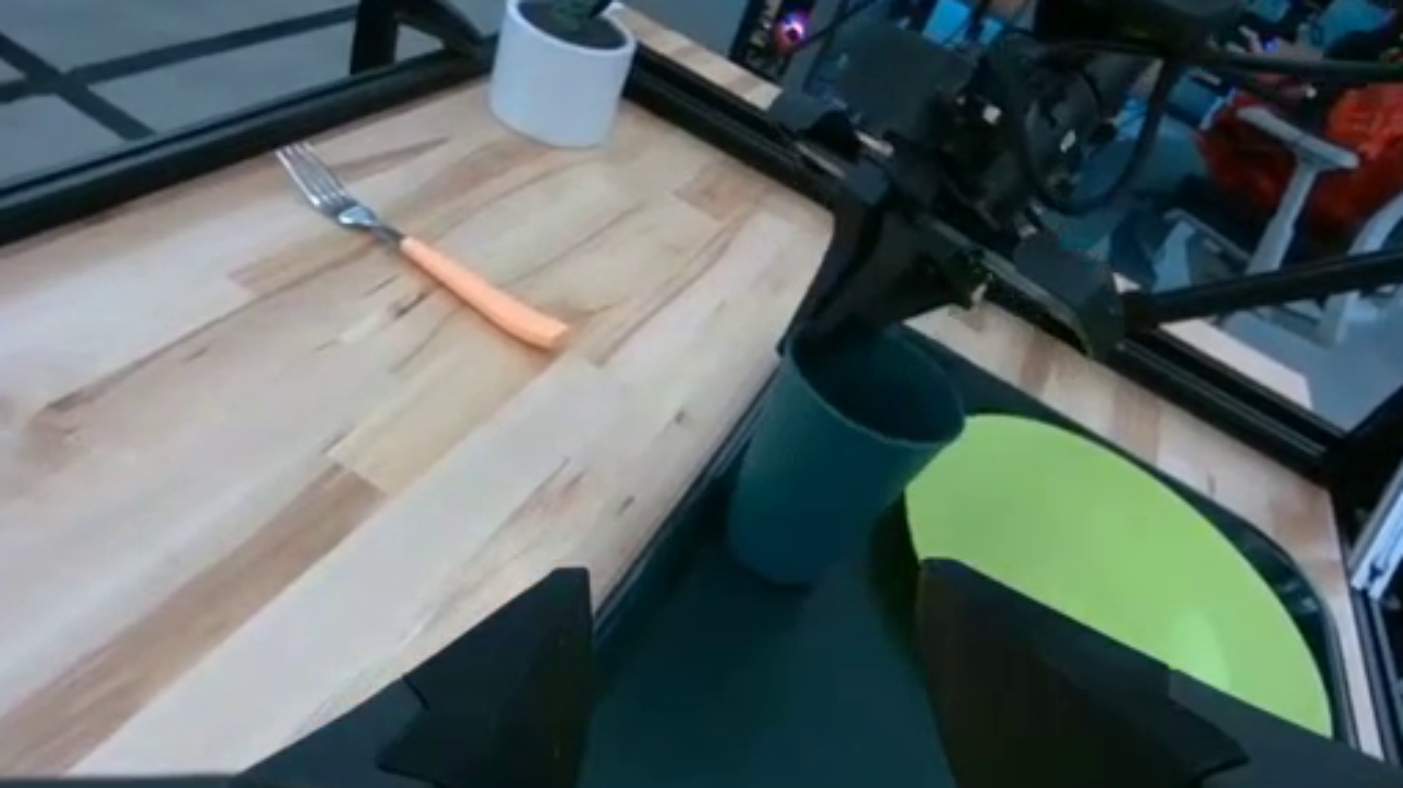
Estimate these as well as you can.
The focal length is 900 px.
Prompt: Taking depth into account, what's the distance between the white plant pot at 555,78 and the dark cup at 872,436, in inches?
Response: 16.4 inches

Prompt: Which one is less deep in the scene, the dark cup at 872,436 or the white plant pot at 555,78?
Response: The dark cup

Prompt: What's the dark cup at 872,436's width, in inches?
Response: 2.7 inches

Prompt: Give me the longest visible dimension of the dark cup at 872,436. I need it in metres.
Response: 0.126 metres

